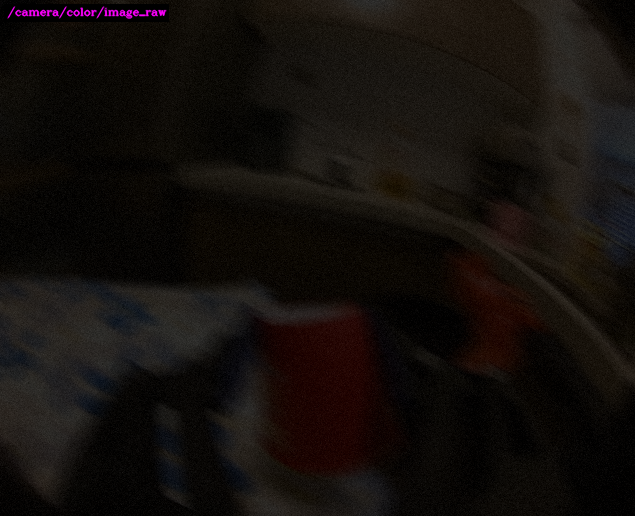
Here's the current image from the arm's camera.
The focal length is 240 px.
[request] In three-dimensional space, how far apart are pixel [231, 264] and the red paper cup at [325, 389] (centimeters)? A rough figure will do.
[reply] 82 centimetres
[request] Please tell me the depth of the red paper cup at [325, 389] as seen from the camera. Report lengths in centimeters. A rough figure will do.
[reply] 9 centimetres
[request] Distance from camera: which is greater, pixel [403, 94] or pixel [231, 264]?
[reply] Pixel [403, 94]
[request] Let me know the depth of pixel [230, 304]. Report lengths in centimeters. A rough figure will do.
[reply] 41 centimetres
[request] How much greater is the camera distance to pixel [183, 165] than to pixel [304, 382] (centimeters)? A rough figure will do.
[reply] 65 centimetres
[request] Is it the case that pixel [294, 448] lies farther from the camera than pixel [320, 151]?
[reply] No
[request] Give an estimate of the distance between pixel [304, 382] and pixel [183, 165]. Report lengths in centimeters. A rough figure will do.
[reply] 88 centimetres
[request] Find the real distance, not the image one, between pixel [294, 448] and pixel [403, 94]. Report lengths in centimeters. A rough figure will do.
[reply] 143 centimetres
